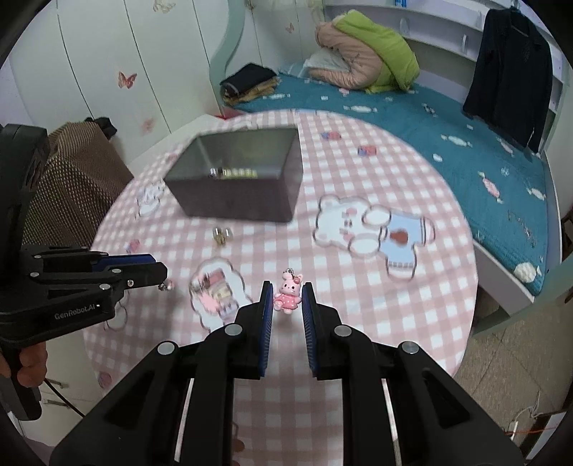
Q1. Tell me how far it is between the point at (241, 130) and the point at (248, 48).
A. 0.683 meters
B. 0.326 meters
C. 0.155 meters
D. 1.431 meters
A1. D.

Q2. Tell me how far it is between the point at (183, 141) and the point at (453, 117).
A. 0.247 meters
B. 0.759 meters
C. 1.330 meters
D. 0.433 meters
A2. C.

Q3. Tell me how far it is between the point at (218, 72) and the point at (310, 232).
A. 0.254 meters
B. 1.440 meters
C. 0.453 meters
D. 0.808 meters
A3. B.

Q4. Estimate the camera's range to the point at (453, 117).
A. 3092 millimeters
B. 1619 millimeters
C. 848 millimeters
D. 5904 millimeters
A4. C.

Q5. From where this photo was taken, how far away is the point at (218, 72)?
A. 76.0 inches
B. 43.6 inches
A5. B.

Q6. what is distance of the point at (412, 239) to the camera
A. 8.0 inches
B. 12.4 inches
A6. A.

